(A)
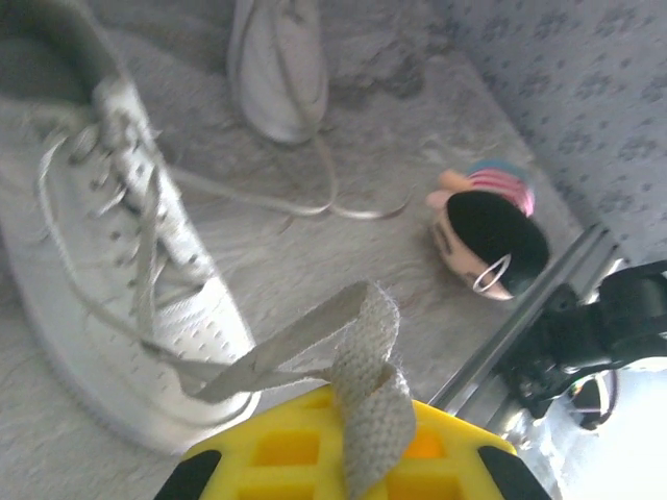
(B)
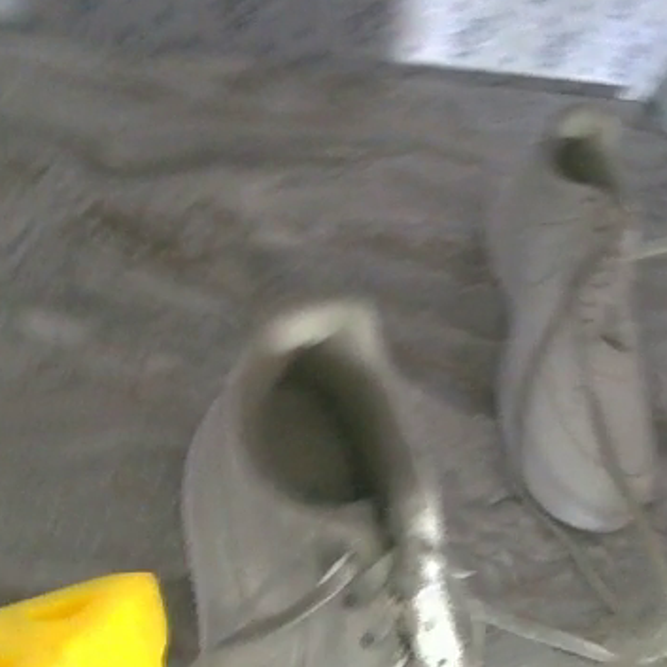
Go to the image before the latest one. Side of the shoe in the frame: left.
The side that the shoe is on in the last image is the right.
